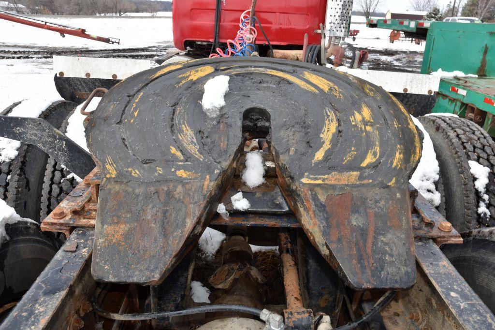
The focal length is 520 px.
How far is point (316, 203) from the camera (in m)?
1.24
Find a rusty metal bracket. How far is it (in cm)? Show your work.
Position in the image: (76, 207)
Edges: (54, 231), (100, 173)
Size in pixels = sqrt((100 - 54)^2 + (231 - 173)^2) = 74 px
Physical size ≈ 19.4 cm
Depth = focal length * physical size / size in pixels = 520 * 19.4 / 74 = 136.3 cm
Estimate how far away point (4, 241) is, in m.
1.50
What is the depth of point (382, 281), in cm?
117.3
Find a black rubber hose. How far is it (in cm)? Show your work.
Position in the image: (176, 312)
Edges: (98, 314), (260, 309)
Size in pixels = sqrt((260 - 98)^2 + (314 - 309)^2) = 162 px
Physical size ≈ 39.2 cm
Depth = focal length * physical size / size in pixels = 520 * 39.2 / 162 = 125.8 cm
